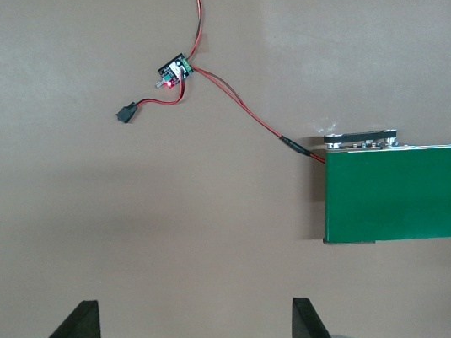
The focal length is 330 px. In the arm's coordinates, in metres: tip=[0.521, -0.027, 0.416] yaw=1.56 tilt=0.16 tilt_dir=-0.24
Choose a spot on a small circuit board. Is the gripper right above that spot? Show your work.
Small circuit board: pixel (177, 69)
Where the gripper would land: (221, 159)
Error right in the image ≈ -0.068 m
Error up in the image ≈ 0.151 m
Image right, in the arm's axes = (cos(yaw), sin(yaw)) = (cos(1.56), sin(1.56)) = (0.011, 1.000)
Image up, in the arm's axes = (-sin(yaw), cos(yaw)) = (-1.000, 0.011)
Move = error right × image right + error up × image up = -0.068 × (0.011, 1.000) + 0.151 × (-1.000, 0.011) = (-0.152, -0.066) m
New position = tip + move = (0.521, -0.027) + (-0.152, -0.066) = (0.369, -0.093) m
Distance to move = √((-0.152)² + (-0.066)²) = 0.166 m
Lined up (within 0.02 m)? 0.166 ≥ 0.02, so no
